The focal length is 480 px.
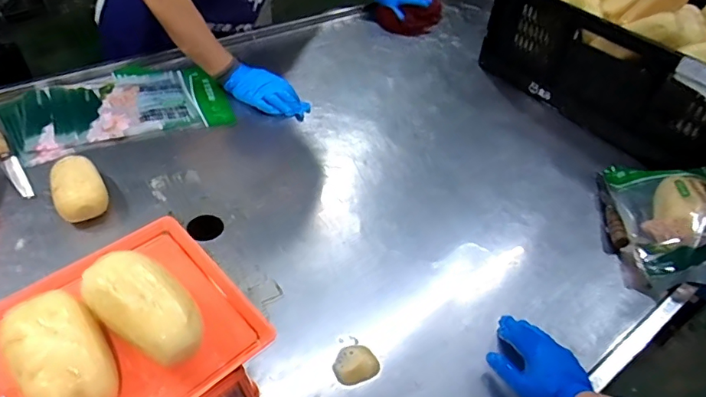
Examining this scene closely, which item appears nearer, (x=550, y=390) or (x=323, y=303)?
(x=550, y=390)

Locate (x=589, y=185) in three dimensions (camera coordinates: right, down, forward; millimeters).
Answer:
(484, -27, 979)

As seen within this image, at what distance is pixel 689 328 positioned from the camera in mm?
1831

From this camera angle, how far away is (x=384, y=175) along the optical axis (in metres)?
0.947

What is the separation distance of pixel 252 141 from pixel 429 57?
0.583 m

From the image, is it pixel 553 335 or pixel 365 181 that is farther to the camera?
pixel 365 181

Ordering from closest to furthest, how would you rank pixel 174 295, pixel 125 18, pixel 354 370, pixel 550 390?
pixel 174 295 → pixel 550 390 → pixel 354 370 → pixel 125 18

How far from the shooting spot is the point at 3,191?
835 millimetres

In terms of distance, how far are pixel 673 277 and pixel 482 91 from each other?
622 millimetres

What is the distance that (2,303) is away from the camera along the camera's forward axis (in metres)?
0.562

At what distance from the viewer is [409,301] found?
0.737 m

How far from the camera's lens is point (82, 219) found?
0.764 metres

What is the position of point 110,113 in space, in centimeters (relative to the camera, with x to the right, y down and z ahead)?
(-51.0, -18.0, 100.6)

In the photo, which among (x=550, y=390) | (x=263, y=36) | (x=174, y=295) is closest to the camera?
(x=174, y=295)

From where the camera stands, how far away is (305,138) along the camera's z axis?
3.348 feet

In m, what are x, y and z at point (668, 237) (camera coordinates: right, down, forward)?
(0.545, 0.068, 0.824)

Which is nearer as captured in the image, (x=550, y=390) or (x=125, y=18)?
(x=550, y=390)

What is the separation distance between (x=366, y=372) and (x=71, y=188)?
54.0 cm

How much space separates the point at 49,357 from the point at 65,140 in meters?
0.629

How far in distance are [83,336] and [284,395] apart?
260 mm

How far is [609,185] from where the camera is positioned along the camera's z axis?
97.7 cm

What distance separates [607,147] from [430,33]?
1.989 feet

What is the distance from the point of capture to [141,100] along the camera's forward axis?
103.8cm
